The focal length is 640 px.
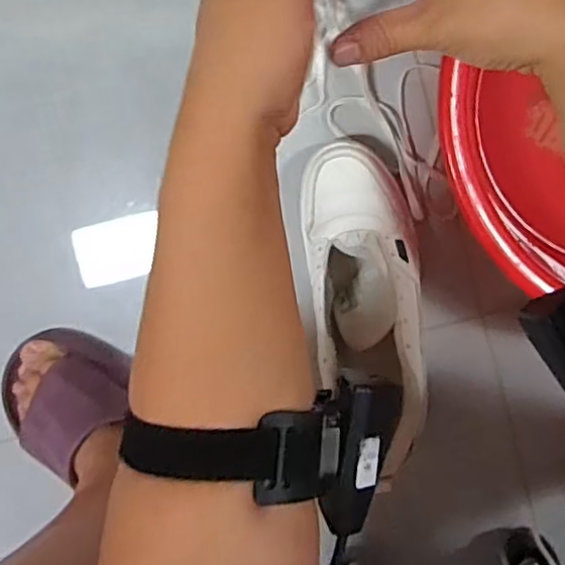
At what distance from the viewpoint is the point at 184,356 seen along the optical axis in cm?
27.4

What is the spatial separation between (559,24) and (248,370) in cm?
19.2

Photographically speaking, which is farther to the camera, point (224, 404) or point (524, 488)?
point (524, 488)

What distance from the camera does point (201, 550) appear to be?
272 millimetres

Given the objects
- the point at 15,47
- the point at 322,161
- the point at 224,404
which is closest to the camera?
the point at 224,404

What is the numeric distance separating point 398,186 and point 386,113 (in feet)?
0.24

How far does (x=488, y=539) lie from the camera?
68.3 cm

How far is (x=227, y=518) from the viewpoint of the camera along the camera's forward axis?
0.27m

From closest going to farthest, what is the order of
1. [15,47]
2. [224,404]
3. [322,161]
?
[224,404] → [322,161] → [15,47]

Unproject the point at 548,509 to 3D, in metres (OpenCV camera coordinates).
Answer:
(0.273, 0.223, 0.669)

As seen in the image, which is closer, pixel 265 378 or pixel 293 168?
pixel 265 378

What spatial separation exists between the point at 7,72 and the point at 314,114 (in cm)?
30.5

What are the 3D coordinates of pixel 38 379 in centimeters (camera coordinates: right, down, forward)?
(-22.2, 8.2, 66.5)

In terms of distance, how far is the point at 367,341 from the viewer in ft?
1.91

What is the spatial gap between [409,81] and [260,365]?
0.41 meters

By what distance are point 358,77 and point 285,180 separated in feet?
0.41

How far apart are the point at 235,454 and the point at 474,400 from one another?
0.45 meters

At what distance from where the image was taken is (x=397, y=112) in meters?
0.59

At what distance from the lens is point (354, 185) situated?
566 mm

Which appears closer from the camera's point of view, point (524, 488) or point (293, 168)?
point (293, 168)

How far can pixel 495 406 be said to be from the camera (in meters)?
0.65

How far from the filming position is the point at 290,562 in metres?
0.30

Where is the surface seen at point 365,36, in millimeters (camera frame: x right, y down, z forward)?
(39, -114, 276)
